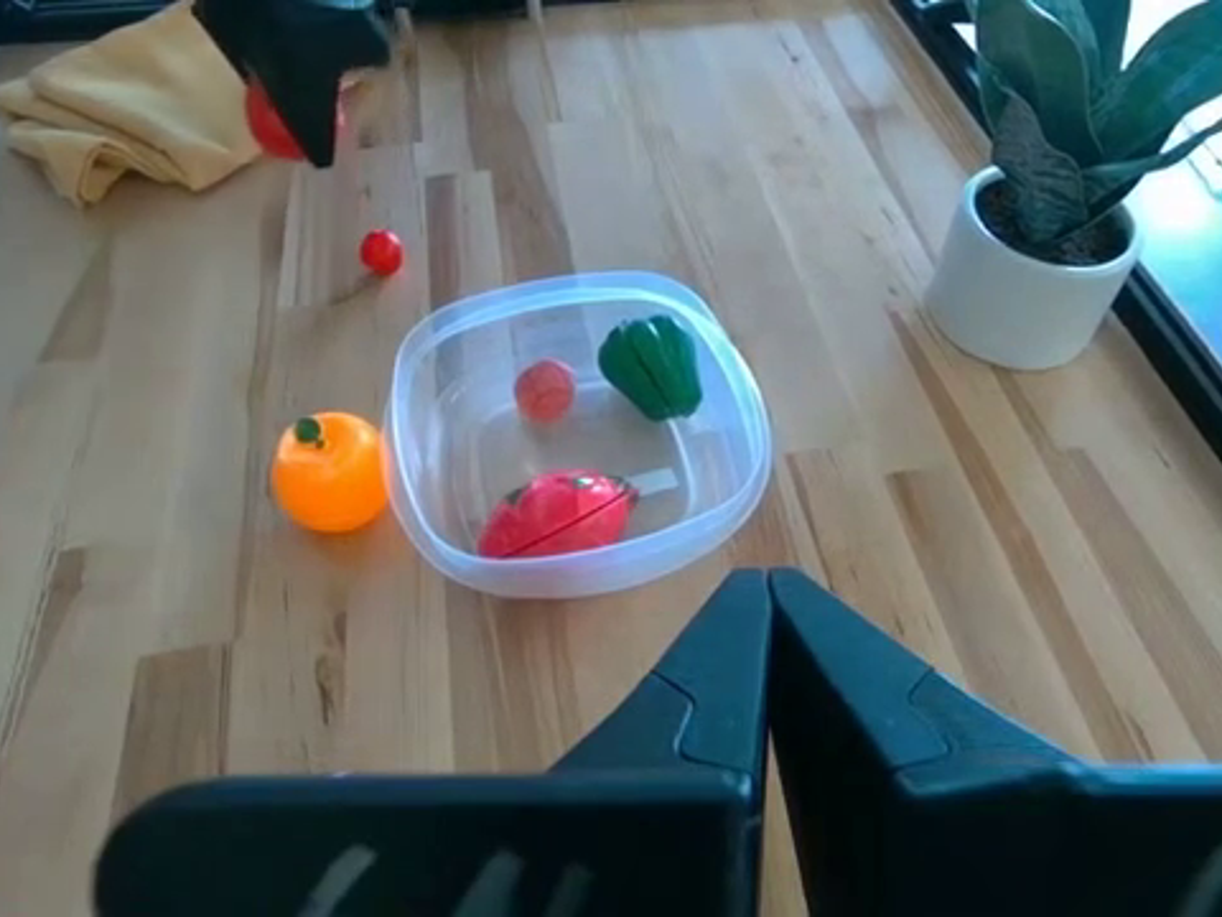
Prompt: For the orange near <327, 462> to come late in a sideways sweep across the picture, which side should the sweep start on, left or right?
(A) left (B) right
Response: B

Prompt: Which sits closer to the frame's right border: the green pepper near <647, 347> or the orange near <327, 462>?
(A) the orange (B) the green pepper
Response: B

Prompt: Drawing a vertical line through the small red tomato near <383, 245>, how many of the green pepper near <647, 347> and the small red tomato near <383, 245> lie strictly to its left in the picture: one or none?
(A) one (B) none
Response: B

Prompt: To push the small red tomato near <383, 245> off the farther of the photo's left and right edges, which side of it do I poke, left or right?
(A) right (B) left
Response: B

